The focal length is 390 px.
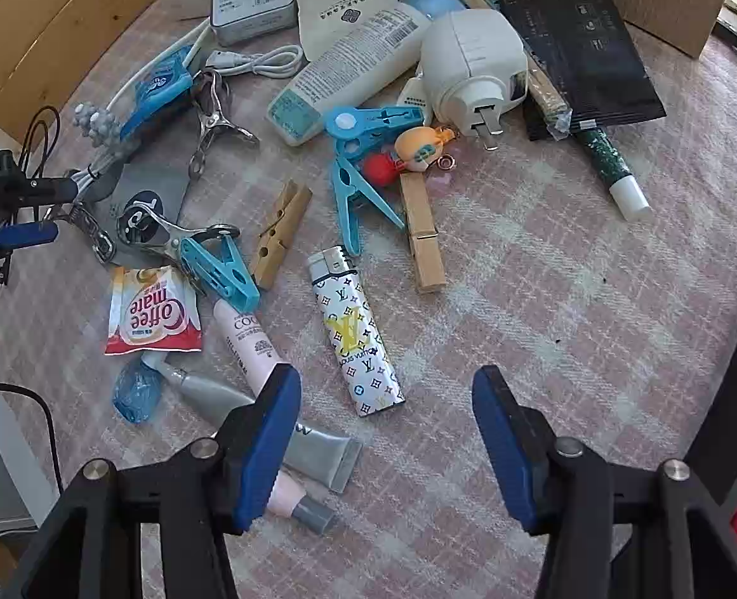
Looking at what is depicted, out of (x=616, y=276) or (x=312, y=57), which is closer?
(x=616, y=276)

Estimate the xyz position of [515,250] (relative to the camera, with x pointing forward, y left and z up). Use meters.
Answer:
(0.178, -0.070, 0.023)

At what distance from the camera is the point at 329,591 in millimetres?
164

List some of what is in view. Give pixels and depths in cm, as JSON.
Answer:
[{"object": "patterned lighter", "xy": [357, 339], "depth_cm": 17.6}, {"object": "pink checked cloth", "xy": [543, 290], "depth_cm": 17.1}, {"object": "grey tube", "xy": [313, 441], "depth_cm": 17.5}, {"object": "pink tube", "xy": [246, 342], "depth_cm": 17.8}]

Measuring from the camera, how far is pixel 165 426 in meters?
0.202

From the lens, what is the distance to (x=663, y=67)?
17.3 cm

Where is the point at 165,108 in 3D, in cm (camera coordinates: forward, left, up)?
(22.7, 14.7, 13.3)

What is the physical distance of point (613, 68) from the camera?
14.9 centimetres

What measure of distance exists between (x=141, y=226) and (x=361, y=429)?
177 mm

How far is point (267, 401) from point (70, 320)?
0.810 ft

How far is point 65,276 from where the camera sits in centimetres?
24.8

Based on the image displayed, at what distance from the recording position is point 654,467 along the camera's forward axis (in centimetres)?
13.9

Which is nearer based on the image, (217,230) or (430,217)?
(430,217)

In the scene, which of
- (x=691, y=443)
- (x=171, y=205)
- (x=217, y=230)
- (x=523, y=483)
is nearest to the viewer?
(x=523, y=483)

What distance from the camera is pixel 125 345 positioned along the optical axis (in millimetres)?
195

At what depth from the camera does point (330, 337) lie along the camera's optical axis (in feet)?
0.598

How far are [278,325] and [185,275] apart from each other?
2.48 inches

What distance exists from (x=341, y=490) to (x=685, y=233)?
0.721 feet
